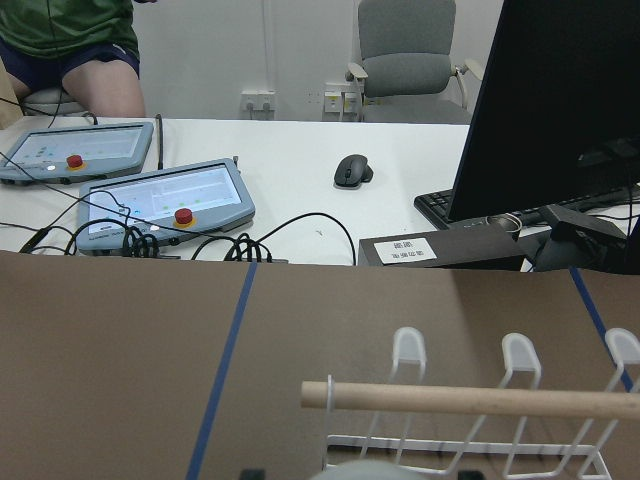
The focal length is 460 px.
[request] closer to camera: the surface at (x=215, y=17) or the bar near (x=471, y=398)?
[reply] the bar near (x=471, y=398)
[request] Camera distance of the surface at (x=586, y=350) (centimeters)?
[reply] 48.1 centimeters
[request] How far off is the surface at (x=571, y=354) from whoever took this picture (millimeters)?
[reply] 476 millimeters
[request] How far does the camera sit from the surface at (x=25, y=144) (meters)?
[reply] 1.041 meters
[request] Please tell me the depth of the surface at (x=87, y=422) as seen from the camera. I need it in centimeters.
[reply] 41.7 centimeters
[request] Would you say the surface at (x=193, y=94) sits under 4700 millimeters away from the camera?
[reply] yes
